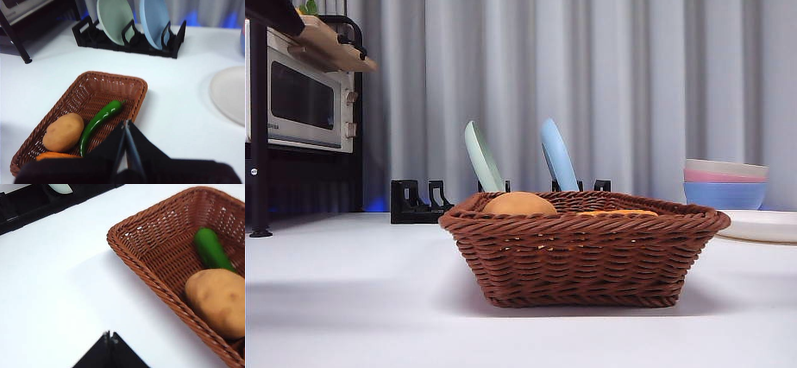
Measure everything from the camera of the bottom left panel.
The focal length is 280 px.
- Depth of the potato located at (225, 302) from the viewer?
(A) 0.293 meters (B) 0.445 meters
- (A) 0.293 meters
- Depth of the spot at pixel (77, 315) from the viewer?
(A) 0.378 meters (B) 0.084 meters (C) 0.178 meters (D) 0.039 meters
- (A) 0.378 meters
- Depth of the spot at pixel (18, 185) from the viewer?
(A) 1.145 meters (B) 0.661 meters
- (B) 0.661 meters
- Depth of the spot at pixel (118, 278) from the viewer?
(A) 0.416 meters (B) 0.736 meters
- (A) 0.416 meters
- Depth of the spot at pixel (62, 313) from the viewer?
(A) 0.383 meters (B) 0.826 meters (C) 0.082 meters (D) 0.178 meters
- (A) 0.383 meters
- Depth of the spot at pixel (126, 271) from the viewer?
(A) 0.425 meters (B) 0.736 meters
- (A) 0.425 meters
